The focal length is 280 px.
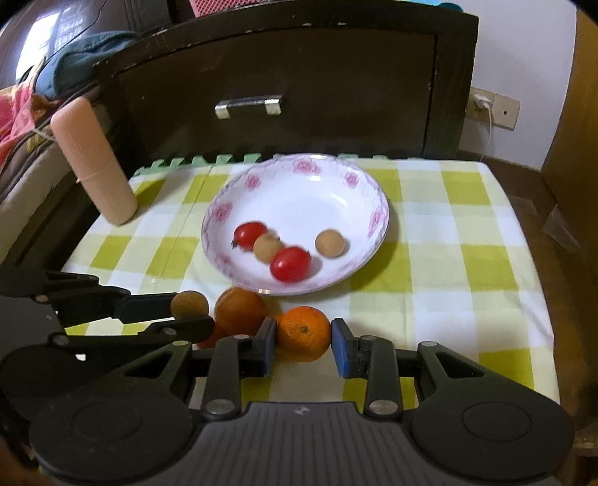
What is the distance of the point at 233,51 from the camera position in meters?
0.27

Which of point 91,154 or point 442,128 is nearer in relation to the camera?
point 91,154

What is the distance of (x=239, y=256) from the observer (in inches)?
10.56

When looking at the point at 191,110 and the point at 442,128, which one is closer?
the point at 442,128

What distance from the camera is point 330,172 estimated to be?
0.31 m

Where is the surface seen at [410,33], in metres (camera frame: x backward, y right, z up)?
(-0.208, 0.118, 0.245)

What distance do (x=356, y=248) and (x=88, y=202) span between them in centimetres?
45.0

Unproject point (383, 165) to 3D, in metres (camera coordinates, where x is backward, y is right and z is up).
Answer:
(-0.331, 0.104, 0.121)

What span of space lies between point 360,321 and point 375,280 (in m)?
0.04

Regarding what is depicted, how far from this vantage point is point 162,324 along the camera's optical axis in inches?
5.58

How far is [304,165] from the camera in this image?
0.32 m

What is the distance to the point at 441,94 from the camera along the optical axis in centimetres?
25.6

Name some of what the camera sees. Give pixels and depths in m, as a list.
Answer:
- flowered plate (368, 180): 0.278 m

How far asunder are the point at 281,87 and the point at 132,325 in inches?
12.87

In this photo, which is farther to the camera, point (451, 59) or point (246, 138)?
point (246, 138)

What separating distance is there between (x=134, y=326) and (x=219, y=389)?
0.786ft

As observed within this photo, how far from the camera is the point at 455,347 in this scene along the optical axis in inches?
7.73

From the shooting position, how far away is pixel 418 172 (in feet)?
1.04
